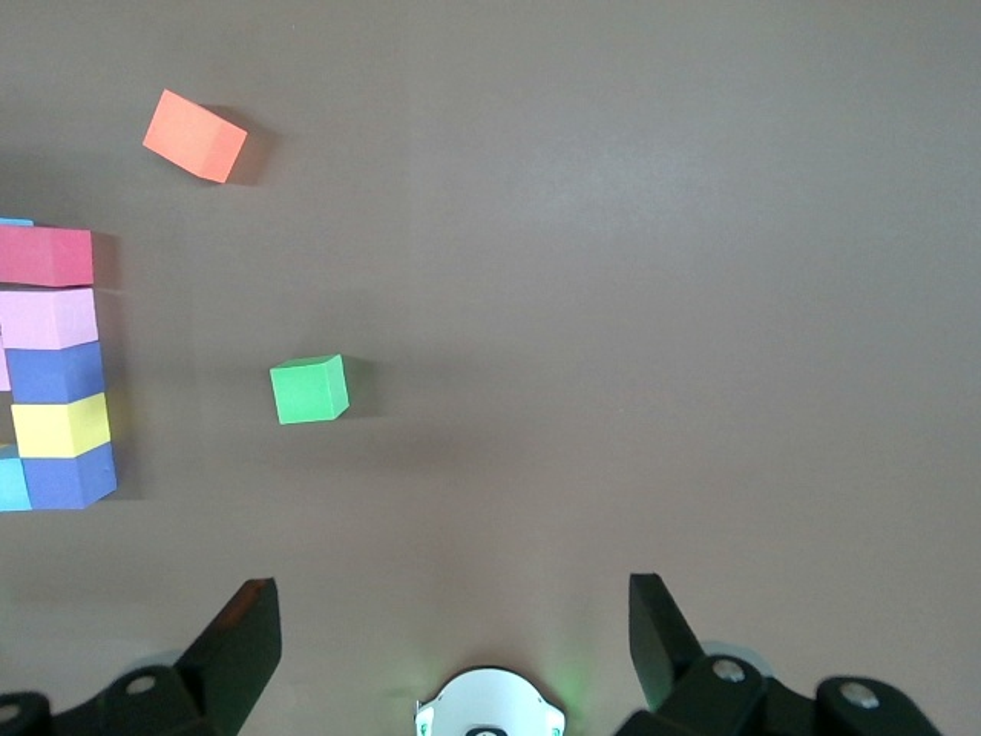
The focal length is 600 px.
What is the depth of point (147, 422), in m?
0.70
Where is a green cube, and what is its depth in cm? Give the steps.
Pixel: (308, 384)
Opposite edges: (275, 395), (345, 384)
Span in pixels = √((345 - 275)² + (395 - 384)²) = 71 px
Physical span ≈ 7.3 cm
Distance = focal length × physical span / span in pixels = 600 × 7.3 / 71 = 61.7 cm
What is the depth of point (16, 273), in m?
0.60
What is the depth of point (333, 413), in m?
0.63
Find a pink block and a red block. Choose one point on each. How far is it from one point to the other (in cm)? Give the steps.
Pink block: pixel (39, 321), depth ≈ 61.0 cm
Red block: pixel (39, 256), depth ≈ 59.6 cm
Gap across the image ≈ 6.5 cm
Depth gap = 61.0 - 59.6 = 1.4 cm
Total distance = √(gap across the image² + depth gap²) = √(6.5² + 1.4²) = 6.6 cm
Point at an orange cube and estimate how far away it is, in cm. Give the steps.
Pixel: (200, 141)
Opposite edges: (179, 166), (208, 110)
Span in pixels = √((208 - 179)² + (166 - 110)²) = 63 px
Physical span ≈ 6.1 cm
Distance = focal length × physical span / span in pixels = 600 × 6.1 / 63 = 58.1 cm
